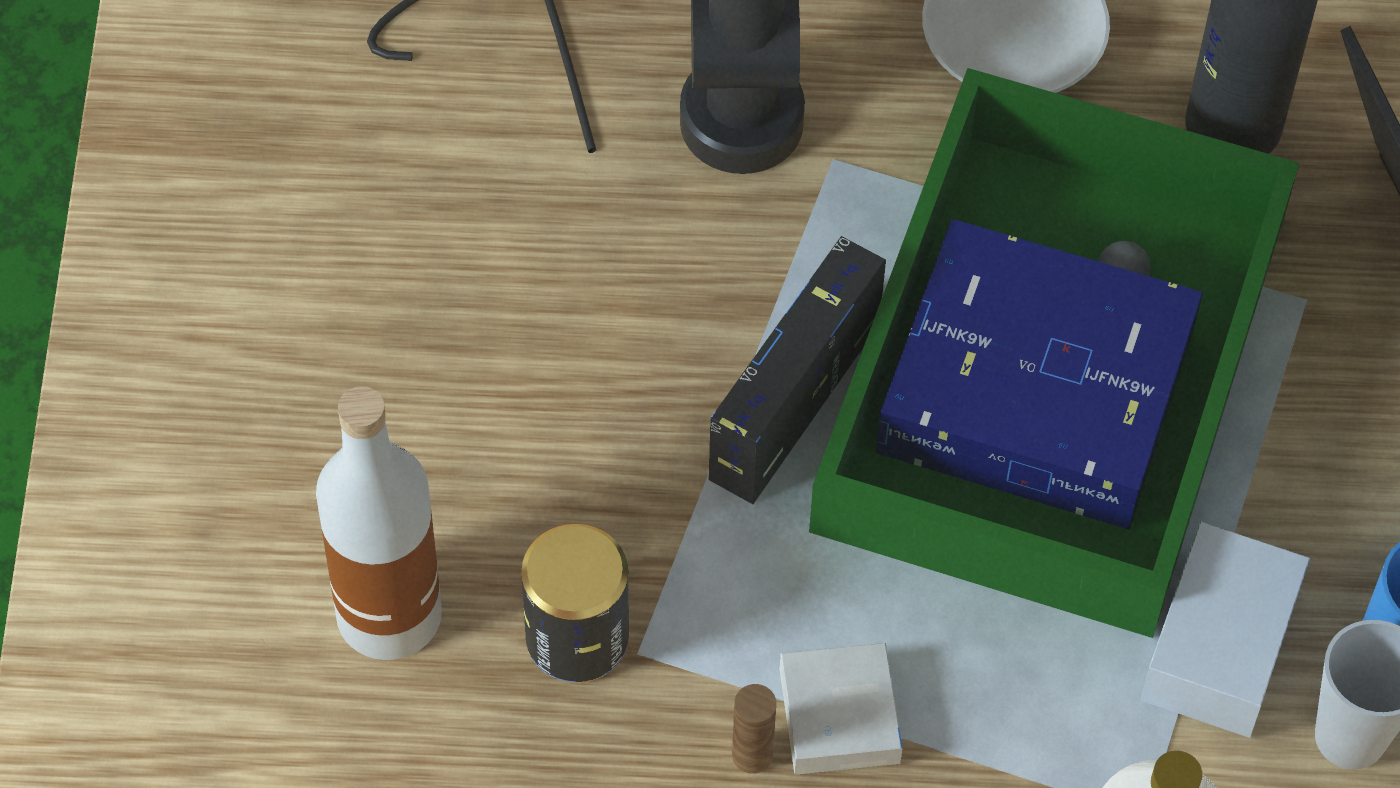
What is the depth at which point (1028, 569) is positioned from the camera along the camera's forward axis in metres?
2.640

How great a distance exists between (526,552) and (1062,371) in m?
0.423

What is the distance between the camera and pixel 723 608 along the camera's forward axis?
8.768ft

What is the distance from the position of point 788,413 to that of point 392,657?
0.334m

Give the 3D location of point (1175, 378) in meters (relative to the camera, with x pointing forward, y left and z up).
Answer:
(2.699, -0.346, 0.011)

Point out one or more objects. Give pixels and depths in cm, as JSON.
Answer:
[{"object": "box", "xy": [1038, 373], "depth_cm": 269.9}]

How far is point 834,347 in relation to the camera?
8.860 ft

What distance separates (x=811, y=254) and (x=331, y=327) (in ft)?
1.206

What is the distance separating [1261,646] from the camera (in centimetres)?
260.2

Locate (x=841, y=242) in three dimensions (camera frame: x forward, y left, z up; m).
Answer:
(2.716, -0.104, 0.111)

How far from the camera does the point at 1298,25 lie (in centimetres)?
272.1

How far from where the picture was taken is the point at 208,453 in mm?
2732

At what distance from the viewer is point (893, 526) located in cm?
265.3

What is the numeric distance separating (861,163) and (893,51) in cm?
10.9

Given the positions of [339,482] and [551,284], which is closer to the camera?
[339,482]

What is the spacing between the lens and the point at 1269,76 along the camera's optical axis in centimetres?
276.8

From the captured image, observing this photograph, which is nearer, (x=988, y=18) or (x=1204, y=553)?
(x=1204, y=553)

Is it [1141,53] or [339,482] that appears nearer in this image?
[339,482]
